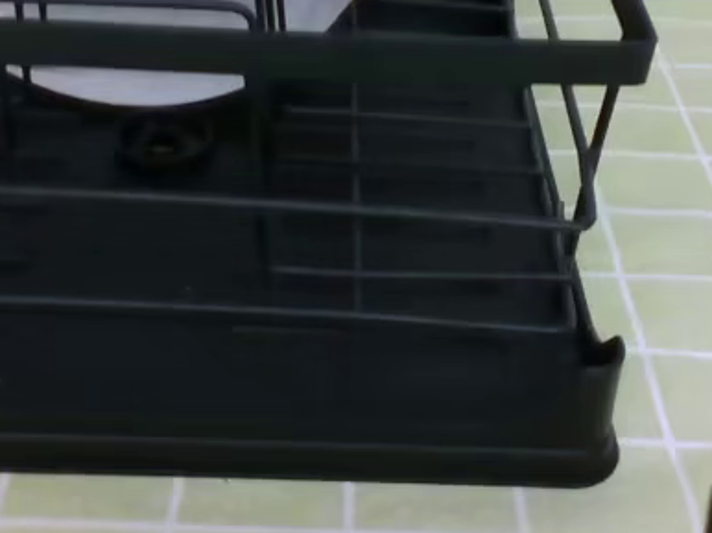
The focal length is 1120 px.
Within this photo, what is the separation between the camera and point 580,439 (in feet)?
1.022

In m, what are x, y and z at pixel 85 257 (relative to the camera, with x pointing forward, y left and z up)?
(0.359, 0.087, 0.003)

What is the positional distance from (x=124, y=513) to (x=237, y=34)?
0.417 feet

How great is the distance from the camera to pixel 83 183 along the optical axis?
0.389 metres

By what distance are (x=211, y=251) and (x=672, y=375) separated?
150 mm

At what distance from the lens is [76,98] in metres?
0.404

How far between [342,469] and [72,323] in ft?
0.314

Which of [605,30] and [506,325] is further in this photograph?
[605,30]

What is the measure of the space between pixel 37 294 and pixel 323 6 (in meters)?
0.141

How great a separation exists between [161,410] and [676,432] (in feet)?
0.482

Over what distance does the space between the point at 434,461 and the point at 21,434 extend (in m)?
0.112

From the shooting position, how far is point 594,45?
255 mm

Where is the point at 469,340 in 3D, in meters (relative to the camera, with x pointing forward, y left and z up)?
(0.338, -0.034, -0.022)

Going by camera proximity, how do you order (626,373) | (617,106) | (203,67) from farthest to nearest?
(617,106) → (626,373) → (203,67)

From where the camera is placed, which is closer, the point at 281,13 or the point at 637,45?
the point at 637,45

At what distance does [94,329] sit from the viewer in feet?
1.098

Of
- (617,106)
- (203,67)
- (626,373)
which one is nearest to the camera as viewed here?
(203,67)

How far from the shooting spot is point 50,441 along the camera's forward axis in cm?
30.1

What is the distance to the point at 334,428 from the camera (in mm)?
310

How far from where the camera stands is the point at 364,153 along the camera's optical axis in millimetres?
411

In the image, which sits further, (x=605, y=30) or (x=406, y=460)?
(x=605, y=30)

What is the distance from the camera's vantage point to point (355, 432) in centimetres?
30.9

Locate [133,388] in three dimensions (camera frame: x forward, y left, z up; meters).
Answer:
(0.318, 0.063, -0.035)
